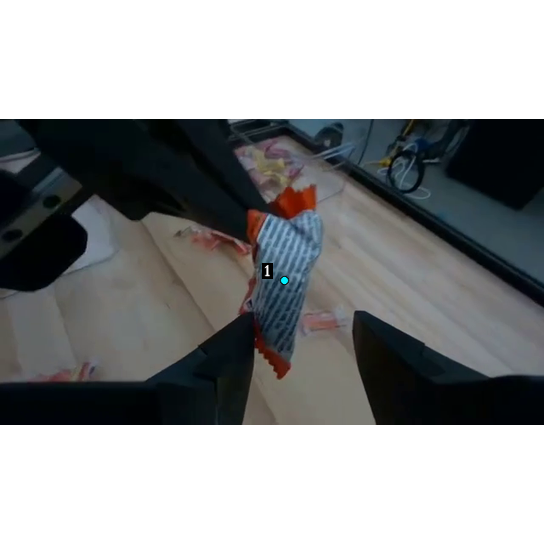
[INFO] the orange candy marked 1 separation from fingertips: 0.026 meters
